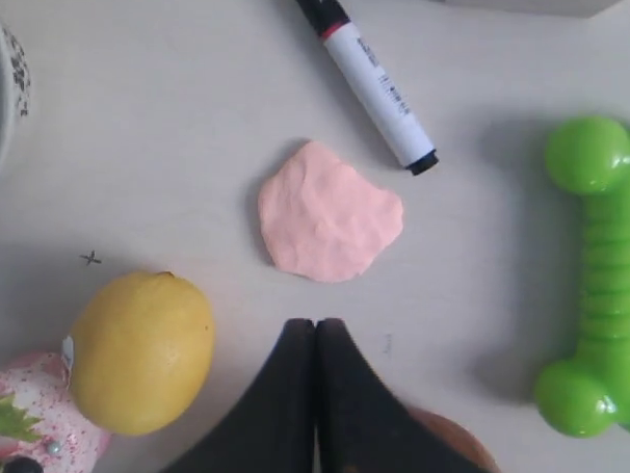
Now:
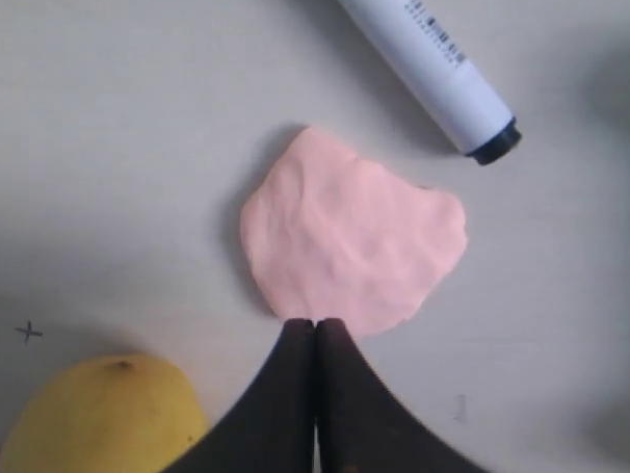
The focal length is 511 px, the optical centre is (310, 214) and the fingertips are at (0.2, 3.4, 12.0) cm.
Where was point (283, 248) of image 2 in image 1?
[285, 214]
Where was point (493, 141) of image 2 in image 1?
[421, 161]
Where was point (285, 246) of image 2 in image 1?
[287, 213]
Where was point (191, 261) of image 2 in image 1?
[220, 219]
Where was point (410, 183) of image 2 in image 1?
[370, 183]
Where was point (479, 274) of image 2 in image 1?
[409, 248]
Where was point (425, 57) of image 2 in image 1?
[386, 108]
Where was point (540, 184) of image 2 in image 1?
[449, 194]
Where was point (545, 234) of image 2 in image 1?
[451, 227]
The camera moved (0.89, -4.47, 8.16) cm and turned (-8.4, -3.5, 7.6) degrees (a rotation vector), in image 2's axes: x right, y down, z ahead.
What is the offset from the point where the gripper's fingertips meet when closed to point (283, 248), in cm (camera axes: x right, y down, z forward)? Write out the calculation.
Match in image 1: (285, 214)
Lens distortion: small
Without the rotation = (285, 214) rotated by (8.4, 3.5, -7.6) degrees = (311, 140)
Shift in y = 140 - 248 = -108 px
Pixels from centre = 140 - 214 = -74 px
Depth = (focal length · move down - pixels from centre · move ahead) / shift = (511 · (-4.47) - (-74) · 8.16) / (-108) = (-2284.17 - (-603.84)) / (-108) = -1680.33 / (-108) = 15.6 cm
Right of the camera = (x - centre x) · depth / focal length = (283 - 310) · 15.6 / 511 = -0.8 cm
Down from the camera = (y - centre y) · depth / focal length = (248 - 214) · 15.6 / 511 = 1.0 cm
Offset = (right, down, depth) - fingertips = (-0.8, 1.0, 15.6) - (0.2, 3.4, 12.0) = (-1.0, -2.4, 3.6) cm
Would the fingertips close on that exact spot? no
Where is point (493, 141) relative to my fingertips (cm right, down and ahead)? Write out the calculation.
Match in image 1: (421, 161)
Lens distortion: small
Without the rotation = (421, 161) rotated by (8.4, 3.5, -7.6) degrees = (444, 65)
Shift in y = 65 - 141 = -76 px
Pixels from centre = 65 - 214 = -149 px
Depth = (focal length · move down - pixels from centre · move ahead) / shift = (511 · (-4.47) - (-149) · 8.16) / (-76) = (-2284.17 - (-1215.84)) / (-76) = -1068.33 / (-76) = 14.1 cm
Right of the camera = (x - centre x) · depth / focal length = (493 - 310) · 14.1 / 511 = 5.0 cm
Down from the camera = (y - centre y) · depth / focal length = (141 - 214) · 14.1 / 511 = -2.0 cm
Offset = (right, down, depth) - fingertips = (5.0, -2.0, 14.1) - (0.2, 3.4, 12.0) = (4.8, -5.4, 2.1) cm
Would the fingertips close on that exact spot? no
